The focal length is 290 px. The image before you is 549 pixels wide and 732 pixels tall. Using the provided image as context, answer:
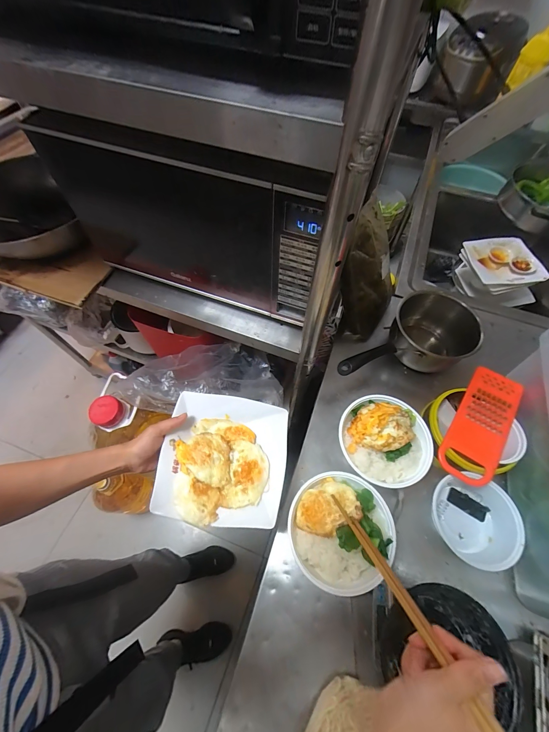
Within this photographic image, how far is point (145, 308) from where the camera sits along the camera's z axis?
0.654 meters

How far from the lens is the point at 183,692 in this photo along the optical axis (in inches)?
37.86

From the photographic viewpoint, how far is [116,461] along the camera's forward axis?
0.436 meters

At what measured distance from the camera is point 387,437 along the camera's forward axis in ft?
1.667

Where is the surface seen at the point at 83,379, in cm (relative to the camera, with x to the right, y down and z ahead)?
(-105.9, 7.6, 158.9)

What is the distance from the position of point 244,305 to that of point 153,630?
1.229 meters

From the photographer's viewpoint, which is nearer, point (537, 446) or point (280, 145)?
point (280, 145)

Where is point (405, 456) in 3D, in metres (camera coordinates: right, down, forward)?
(0.237, 0.164, 0.519)

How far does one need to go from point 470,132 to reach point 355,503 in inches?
27.44

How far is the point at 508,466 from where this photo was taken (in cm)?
51.4

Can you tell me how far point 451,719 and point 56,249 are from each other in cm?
94.7

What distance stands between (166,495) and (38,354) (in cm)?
178.9

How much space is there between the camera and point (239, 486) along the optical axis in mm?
465

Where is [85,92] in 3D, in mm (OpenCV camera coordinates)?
(-207, -300, 315)

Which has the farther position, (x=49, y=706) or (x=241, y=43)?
(x=49, y=706)

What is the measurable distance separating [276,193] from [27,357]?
1.986 meters

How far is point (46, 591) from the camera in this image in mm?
414

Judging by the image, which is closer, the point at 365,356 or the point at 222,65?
the point at 222,65

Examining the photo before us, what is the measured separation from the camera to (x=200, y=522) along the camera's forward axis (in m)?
0.427

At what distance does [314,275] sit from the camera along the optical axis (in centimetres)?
39.6

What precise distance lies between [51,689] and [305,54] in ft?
2.300

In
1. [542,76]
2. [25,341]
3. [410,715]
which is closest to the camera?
[410,715]

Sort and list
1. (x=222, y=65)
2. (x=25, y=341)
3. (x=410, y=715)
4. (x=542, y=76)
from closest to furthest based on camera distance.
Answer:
(x=410, y=715) < (x=222, y=65) < (x=542, y=76) < (x=25, y=341)
